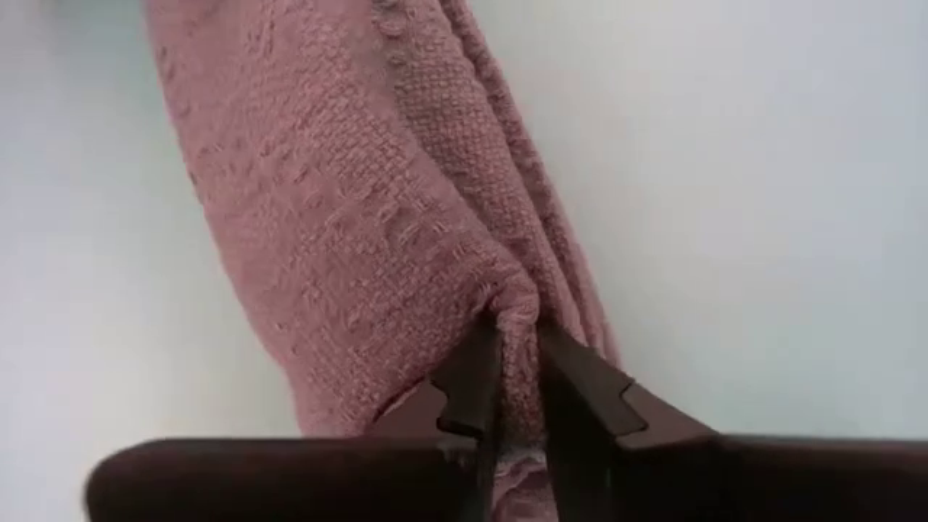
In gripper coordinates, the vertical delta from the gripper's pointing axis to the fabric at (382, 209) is 30 mm up.
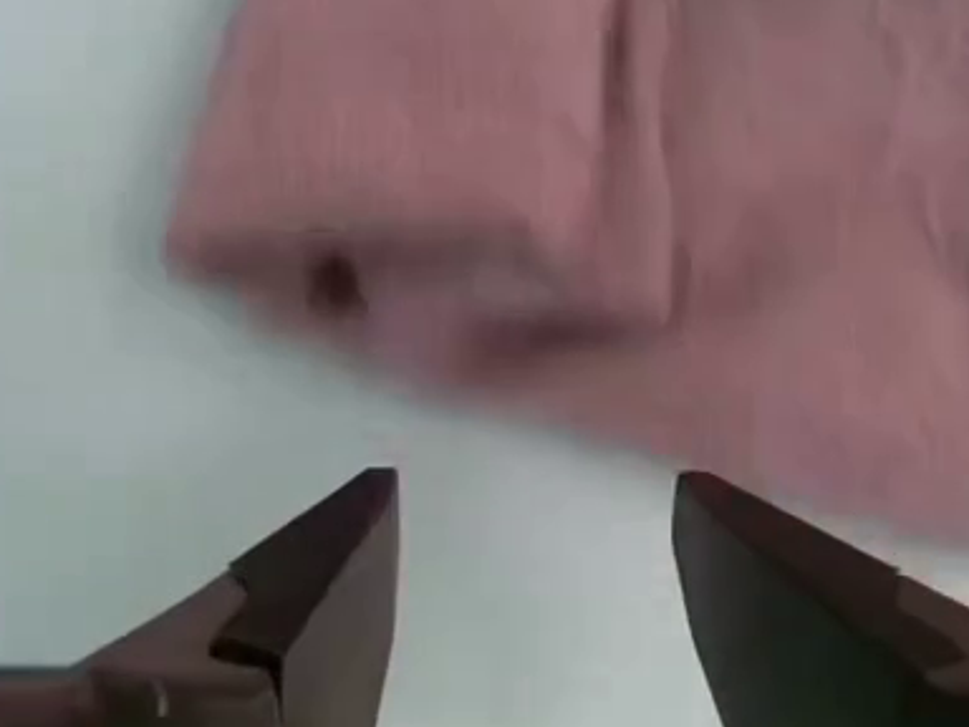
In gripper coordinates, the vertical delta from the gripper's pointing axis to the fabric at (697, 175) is 31 mm up.
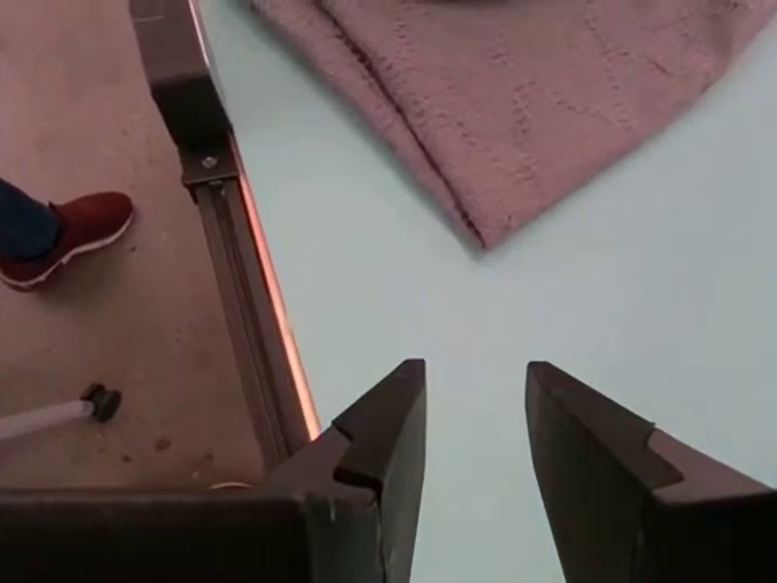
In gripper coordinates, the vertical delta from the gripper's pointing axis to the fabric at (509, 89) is 60 mm up.
